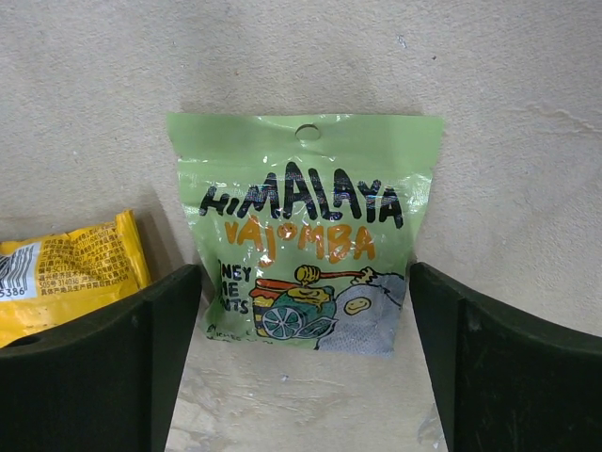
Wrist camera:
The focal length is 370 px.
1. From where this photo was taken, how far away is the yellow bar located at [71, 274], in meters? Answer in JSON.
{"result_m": 0.126}
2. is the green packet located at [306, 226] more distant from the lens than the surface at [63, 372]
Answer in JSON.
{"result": true}
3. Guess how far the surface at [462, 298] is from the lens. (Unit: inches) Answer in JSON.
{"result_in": 4.0}
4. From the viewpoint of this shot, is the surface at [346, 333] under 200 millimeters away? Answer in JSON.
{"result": true}
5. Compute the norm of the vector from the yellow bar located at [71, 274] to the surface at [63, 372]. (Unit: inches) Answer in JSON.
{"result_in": 2.8}
